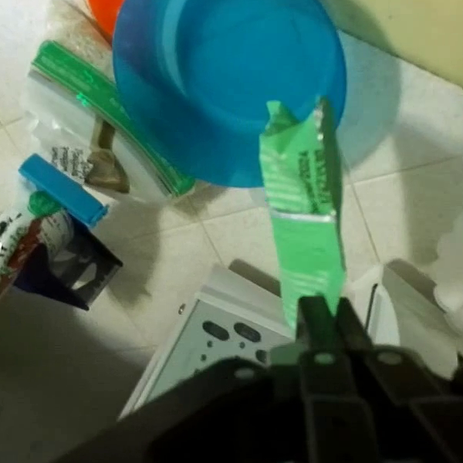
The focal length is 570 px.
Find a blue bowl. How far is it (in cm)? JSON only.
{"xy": [217, 55], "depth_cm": 31.8}
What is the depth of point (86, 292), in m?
0.411
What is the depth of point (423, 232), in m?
0.350
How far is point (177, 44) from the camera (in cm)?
32.0
